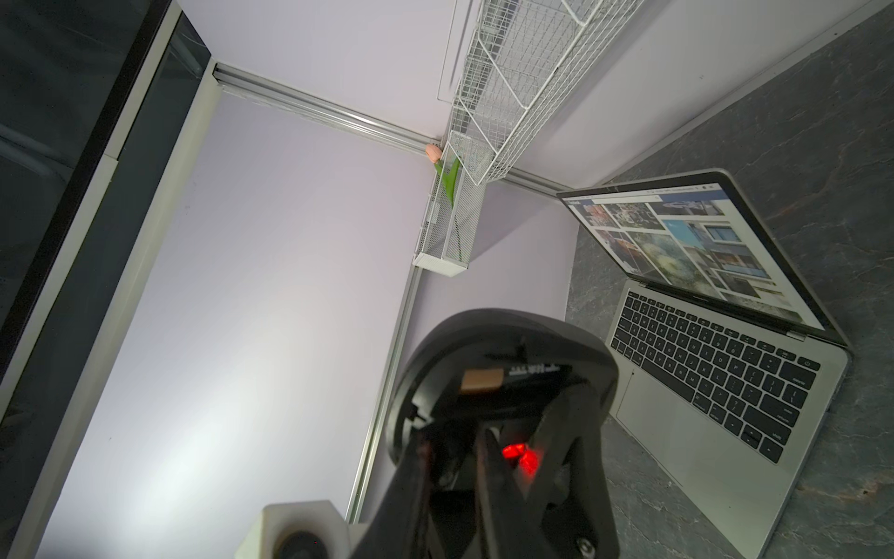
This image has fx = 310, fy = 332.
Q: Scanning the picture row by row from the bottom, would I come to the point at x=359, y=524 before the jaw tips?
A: Yes.
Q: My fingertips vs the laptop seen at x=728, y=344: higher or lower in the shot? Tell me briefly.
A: In the shot, the fingertips appear lower than the laptop seen at x=728, y=344.
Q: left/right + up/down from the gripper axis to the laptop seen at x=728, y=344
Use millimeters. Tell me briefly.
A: Move the gripper 335 millimeters right and 155 millimeters down.
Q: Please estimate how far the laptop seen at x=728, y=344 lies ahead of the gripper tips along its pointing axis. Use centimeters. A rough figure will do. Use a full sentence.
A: The along-axis distance from the fingertips to the laptop seen at x=728, y=344 works out to 24 centimeters.
